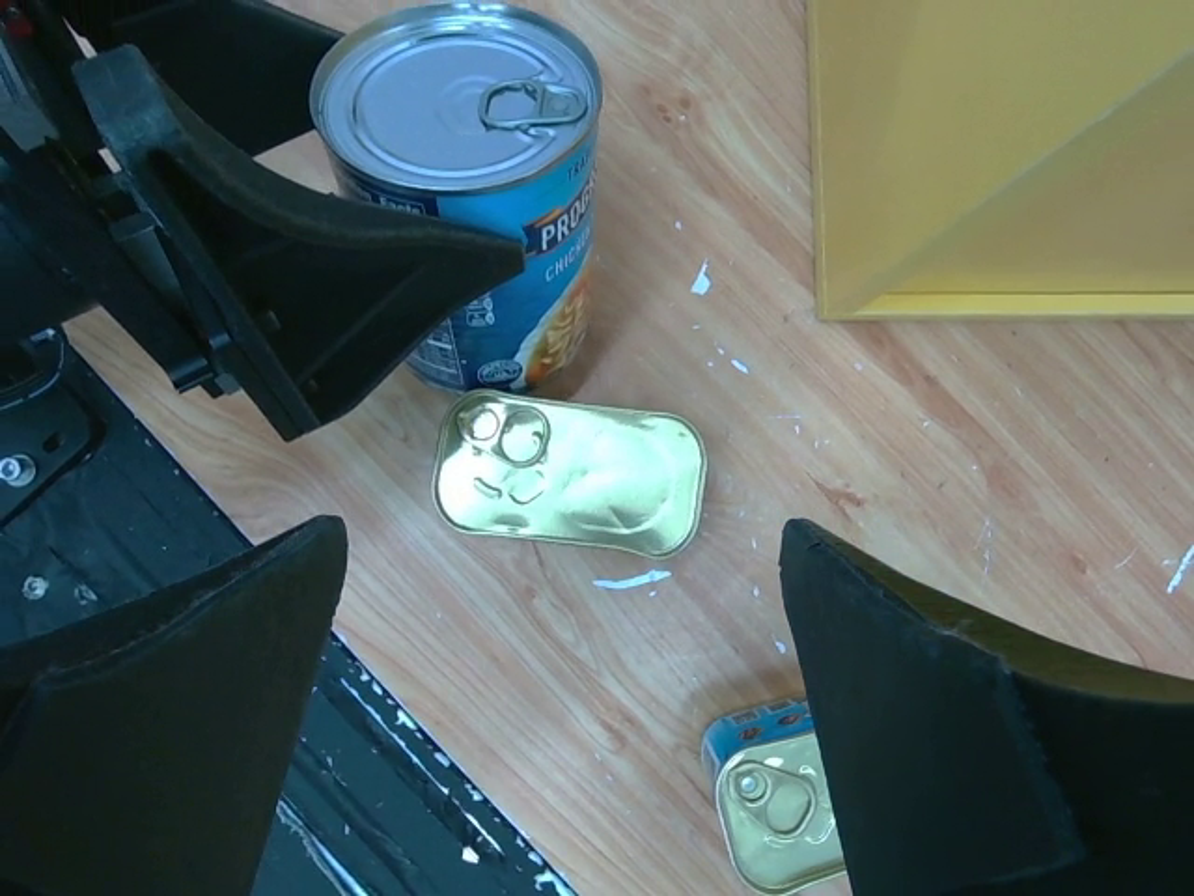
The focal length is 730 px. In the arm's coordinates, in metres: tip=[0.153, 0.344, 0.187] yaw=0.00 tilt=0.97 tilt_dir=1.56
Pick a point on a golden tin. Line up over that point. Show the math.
Golden tin: at (528, 467)
Spot straight below the gripper: (568, 529)
Gap right in the image ≈ -0.015 m
Gap up in the image ≈ 0.023 m
Image right, in the arm's axes = (cos(yaw), sin(yaw)) = (cos(0.00), sin(0.00)) = (1.000, 0.000)
Image up, in the arm's axes = (-sin(yaw), cos(yaw)) = (0.000, 1.000)
Move = gap right × image right + gap up × image up = -0.015 × (1.000, 0.000) + 0.023 × (0.000, 1.000) = (-0.015, 0.023) m
Target = tip + move = (0.153, 0.344) + (-0.015, 0.023) = (0.138, 0.367) m
Length of the move = √((-0.015)² + 0.023²) = 0.027 m
Lined up before the move (within 0.02 m)? 0.027 ≥ 0.02, so no
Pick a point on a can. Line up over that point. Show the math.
Can: at (458, 111)
Spot straight below the gripper: (568, 529)
Gap right in the image ≈ -0.032 m
Gap up in the image ≈ 0.119 m
Image right, in the arm's axes = (cos(yaw), sin(yaw)) = (cos(0.00), sin(0.00)) = (1.000, 0.000)
Image up, in the arm's axes = (-sin(yaw), cos(yaw)) = (0.000, 1.000)
Move = gap right × image right + gap up × image up = -0.032 × (1.000, 0.000) + 0.119 × (0.000, 1.000) = (-0.032, 0.119) m
Target = tip + move = (0.153, 0.344) + (-0.032, 0.119) = (0.121, 0.463) m
Length of the move = √((-0.032)² + 0.119²) = 0.123 m
Lined up before the move (within 0.02 m)? 0.123 ≥ 0.02, so no
